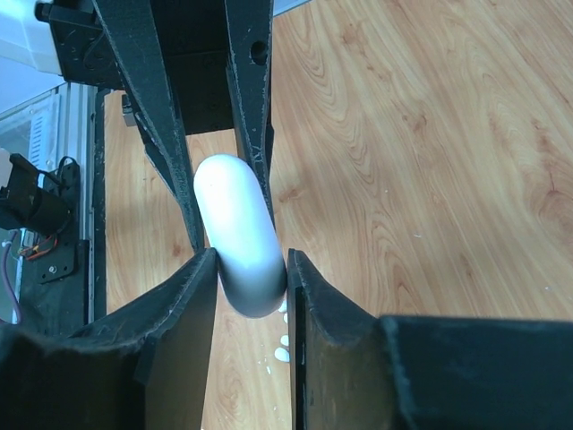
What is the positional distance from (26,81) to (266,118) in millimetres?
765

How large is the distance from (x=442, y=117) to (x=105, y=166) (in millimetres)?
508

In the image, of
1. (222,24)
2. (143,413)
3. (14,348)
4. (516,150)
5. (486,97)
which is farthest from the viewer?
(486,97)

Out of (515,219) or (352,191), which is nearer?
(515,219)

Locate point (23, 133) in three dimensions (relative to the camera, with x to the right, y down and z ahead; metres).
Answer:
(-0.509, -0.159, 0.709)

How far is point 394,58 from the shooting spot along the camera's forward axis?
0.528 meters

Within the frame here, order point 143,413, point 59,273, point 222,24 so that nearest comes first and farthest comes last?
point 143,413 → point 222,24 → point 59,273

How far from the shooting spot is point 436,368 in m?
0.032

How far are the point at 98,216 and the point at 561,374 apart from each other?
630 mm

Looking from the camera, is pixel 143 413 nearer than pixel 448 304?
Yes

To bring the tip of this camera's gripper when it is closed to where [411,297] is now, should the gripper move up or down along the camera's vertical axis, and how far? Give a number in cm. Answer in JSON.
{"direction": "down", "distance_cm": 6.9}

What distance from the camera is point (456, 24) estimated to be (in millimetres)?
520

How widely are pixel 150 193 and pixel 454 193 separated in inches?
16.07

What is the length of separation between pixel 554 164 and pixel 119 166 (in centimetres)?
58.2

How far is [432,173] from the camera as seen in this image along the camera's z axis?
1.487 ft

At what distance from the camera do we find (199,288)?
10.8 centimetres

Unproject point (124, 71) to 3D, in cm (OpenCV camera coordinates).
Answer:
(-6.4, -5.6, 14.6)

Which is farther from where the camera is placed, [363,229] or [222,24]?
[363,229]

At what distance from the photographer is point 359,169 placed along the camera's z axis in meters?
0.481

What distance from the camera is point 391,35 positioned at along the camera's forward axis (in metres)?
0.544

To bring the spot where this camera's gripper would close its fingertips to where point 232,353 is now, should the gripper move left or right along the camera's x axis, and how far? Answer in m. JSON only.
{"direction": "left", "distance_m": 0.048}

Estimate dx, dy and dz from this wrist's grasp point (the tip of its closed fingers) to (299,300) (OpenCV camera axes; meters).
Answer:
(0.018, 0.004, -0.053)

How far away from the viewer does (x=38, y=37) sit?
232 millimetres

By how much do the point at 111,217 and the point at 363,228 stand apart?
0.373 m

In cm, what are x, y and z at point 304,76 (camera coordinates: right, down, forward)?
(2.6, -20.2, 56.2)

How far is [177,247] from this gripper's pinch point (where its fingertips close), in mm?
390

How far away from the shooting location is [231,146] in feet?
1.812
